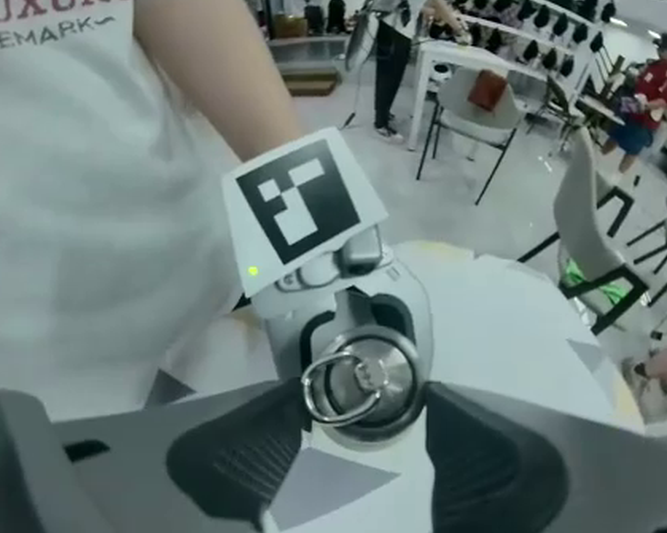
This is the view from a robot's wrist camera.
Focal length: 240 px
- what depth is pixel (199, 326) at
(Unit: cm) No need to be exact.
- Around 27 cm.
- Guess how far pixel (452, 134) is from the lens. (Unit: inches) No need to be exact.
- Roughly 70 in.
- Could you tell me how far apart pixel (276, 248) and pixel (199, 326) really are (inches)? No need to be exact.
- ~8 in
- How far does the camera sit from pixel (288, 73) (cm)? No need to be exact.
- Estimated at 256 cm.
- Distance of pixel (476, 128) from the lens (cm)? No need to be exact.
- Looks like 100 cm.
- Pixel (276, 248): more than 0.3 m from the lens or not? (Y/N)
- N
